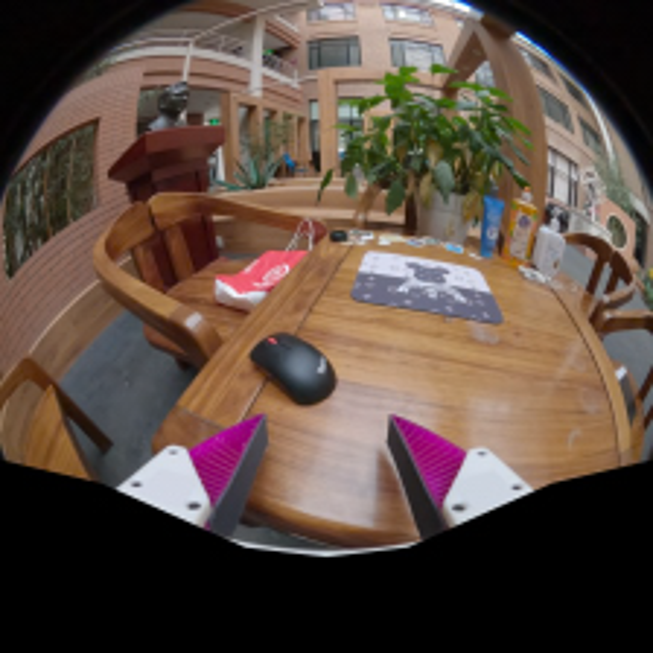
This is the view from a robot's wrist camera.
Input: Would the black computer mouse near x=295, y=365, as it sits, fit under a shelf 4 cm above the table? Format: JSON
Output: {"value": true}
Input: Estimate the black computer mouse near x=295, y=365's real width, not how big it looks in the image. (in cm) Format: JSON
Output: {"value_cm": 4.7}
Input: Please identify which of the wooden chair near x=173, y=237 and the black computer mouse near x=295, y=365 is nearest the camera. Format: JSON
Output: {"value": "black computer mouse"}
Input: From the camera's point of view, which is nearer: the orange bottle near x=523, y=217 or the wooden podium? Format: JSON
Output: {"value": "orange bottle"}
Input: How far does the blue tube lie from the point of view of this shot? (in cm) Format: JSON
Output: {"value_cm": 47.7}
